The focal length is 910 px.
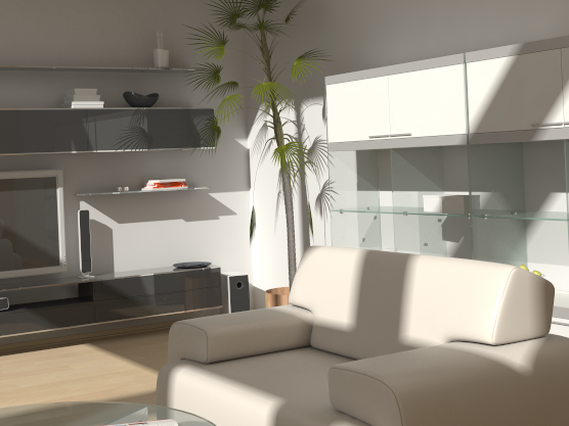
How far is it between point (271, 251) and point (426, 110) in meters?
2.46

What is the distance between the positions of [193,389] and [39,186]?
320 cm

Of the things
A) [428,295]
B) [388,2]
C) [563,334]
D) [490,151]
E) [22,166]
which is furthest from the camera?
[22,166]

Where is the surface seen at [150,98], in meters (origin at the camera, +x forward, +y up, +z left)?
(6.55, 0.84, 0.97)

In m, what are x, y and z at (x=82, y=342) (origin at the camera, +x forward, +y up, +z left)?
(6.46, -0.92, 1.44)

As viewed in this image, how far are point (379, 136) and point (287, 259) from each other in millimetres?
1897

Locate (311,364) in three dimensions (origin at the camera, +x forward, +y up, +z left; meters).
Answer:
(3.64, -0.60, -0.11)

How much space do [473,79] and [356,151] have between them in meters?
1.33

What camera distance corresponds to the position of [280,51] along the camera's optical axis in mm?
6821

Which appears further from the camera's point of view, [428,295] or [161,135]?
[161,135]

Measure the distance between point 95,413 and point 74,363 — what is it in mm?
2652

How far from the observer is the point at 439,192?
5465 millimetres

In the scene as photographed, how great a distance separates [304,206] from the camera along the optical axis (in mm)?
6705

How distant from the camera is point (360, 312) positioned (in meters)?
3.69

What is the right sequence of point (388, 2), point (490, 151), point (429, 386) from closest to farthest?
point (429, 386)
point (490, 151)
point (388, 2)

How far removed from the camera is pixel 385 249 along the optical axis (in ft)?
18.2

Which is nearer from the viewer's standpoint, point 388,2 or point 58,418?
point 58,418

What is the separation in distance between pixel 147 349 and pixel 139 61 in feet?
7.10

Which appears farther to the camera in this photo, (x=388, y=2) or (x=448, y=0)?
(x=388, y=2)

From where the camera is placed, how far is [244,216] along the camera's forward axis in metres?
7.31

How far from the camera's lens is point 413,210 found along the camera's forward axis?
5334 millimetres

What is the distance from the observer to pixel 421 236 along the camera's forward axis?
17.7 feet

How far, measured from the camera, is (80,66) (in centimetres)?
629
